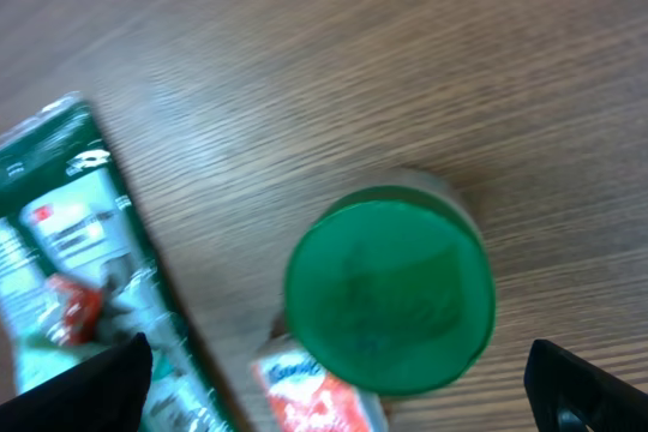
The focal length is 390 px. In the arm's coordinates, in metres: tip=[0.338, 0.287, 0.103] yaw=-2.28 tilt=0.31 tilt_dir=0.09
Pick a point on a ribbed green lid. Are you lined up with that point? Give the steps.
Ribbed green lid: pixel (391, 283)
Going straight down, the gripper lands at: (357, 309)
Error right in the picture: about 0.010 m
Error up in the picture: about 0.010 m
Picture right, in the arm's axes = (cos(yaw), sin(yaw)) = (cos(-2.28), sin(-2.28)) = (-0.651, -0.759)
Picture up, in the arm's axes = (-sin(yaw), cos(yaw)) = (0.759, -0.651)
Move = error right * picture right + error up * picture up = 0.010 * (-0.651, -0.759) + 0.010 * (0.759, -0.651) = (0.001, -0.014) m
Goal = tip + move = (0.338, 0.287) + (0.001, -0.014) = (0.339, 0.273) m
Distance to move = sqrt(0.001^2 + (-0.014)^2) = 0.014 m
Lined up (within 0.02 m)? 0.014 < 0.02, so yes
